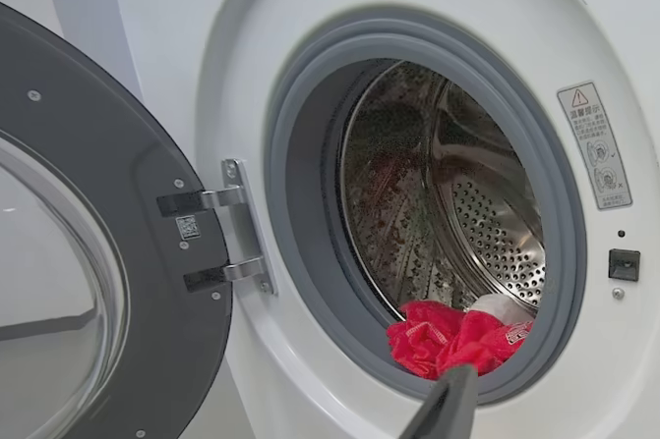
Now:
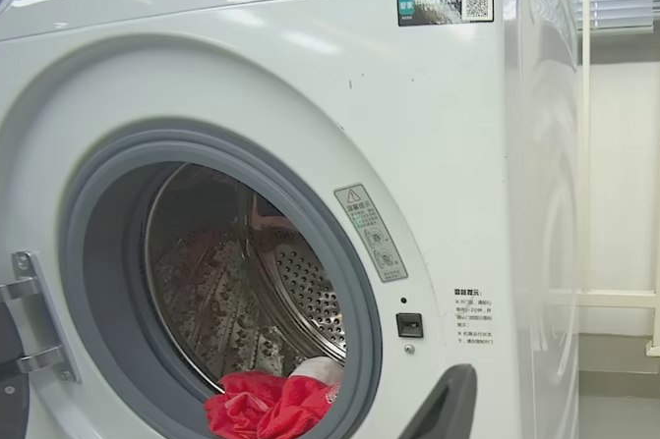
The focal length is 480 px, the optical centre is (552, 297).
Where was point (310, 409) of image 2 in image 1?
[491, 347]
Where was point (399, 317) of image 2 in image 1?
[612, 254]
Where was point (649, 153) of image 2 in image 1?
out of view
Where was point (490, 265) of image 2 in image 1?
out of view
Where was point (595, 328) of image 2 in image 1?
out of view
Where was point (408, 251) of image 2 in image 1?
[640, 171]
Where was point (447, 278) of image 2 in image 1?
out of view
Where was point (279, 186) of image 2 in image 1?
[493, 87]
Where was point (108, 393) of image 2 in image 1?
[302, 308]
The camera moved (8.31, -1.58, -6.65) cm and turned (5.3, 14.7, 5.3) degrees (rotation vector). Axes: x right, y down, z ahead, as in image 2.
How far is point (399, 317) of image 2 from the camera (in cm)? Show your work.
Same point in image 1: (612, 254)
Lens distortion: small
Without the rotation = (612, 254) rotated by (-5.3, -14.7, -5.3) degrees = (486, 299)
Disparity in x = 486 - 399 = 87 px
Pixels from centre = 486 - 552 = -66 px
Depth = (focal length * move right - pixels from centre * move ahead) / disparity = (480 * 8.31 - (-66) * (-6.65)) / 87 = (3988.8 - 438.9) / 87 = 3549.9 / 87 = 40.8 cm
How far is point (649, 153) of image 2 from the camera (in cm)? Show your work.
Same point in image 1: out of view, so can't triangulate
Estimated depth ~ 111.1 cm
